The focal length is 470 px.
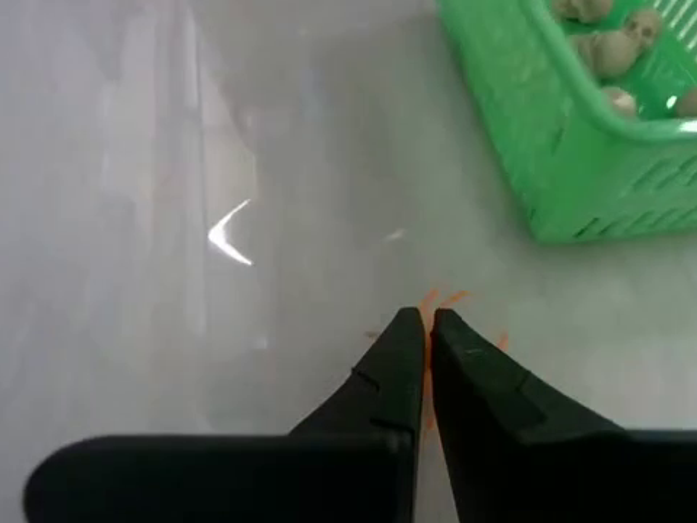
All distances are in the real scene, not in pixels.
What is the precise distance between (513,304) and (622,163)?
0.156 feet

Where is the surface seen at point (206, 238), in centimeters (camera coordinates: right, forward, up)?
(-3.8, 13.4, 0.6)

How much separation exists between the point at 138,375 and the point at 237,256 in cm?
3.7

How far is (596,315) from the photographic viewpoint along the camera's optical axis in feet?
0.40

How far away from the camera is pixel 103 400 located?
11.0 centimetres

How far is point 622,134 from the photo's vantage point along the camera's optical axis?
7.9 cm

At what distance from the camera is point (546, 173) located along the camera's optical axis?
0.11m

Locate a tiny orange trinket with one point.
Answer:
(429, 308)

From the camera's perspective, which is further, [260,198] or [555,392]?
[260,198]

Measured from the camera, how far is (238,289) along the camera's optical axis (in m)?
0.12

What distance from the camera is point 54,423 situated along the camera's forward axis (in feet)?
0.35

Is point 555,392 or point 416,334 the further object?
point 416,334

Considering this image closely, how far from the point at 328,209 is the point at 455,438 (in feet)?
0.25

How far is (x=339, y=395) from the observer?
6.9 centimetres

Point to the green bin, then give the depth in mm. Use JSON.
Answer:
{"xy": [654, 160], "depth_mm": 86}

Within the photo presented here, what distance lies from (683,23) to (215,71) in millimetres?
176

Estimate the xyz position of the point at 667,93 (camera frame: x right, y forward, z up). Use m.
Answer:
(0.116, 0.161, 0.061)

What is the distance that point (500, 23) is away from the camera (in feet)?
0.39
